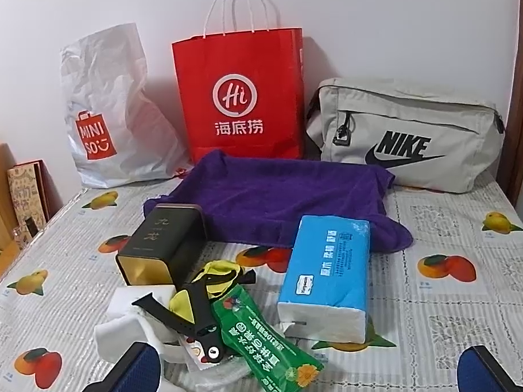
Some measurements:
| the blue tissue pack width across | 8.5 cm |
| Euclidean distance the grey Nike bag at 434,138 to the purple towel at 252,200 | 33.8 cm |
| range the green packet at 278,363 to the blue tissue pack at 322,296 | 8.0 cm |
